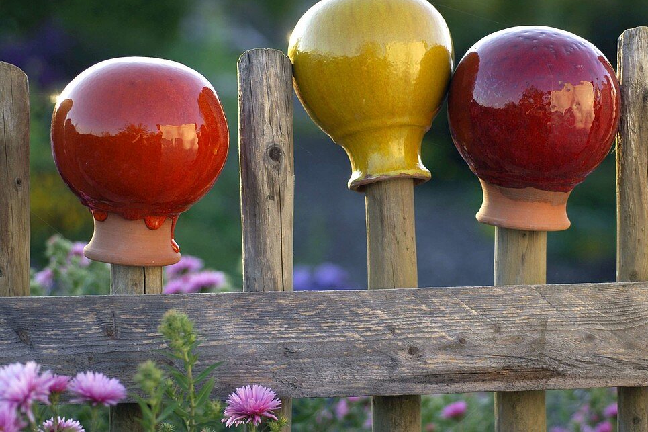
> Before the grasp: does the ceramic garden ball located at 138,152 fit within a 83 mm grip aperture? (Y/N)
N
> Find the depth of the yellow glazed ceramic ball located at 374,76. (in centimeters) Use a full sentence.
The yellow glazed ceramic ball located at 374,76 sits 94.1 cm from the camera.
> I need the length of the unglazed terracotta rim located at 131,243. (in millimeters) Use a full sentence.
In real life, the unglazed terracotta rim located at 131,243 is about 76 mm long.
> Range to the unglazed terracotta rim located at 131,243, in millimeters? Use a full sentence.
Along the camera's viewing axis, the unglazed terracotta rim located at 131,243 is 931 mm out.
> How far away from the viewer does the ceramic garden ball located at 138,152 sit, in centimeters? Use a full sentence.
The distance between the lens and the ceramic garden ball located at 138,152 is 90.1 cm.
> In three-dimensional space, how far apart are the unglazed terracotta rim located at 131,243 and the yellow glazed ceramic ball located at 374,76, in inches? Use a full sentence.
The Euclidean distance from the unglazed terracotta rim located at 131,243 to the yellow glazed ceramic ball located at 374,76 measures 9.9 in.
